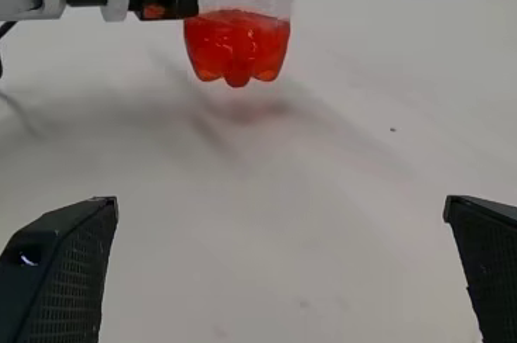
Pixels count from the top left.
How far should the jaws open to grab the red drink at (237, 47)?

~6.3 centimetres

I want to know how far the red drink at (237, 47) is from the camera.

~34.3 centimetres

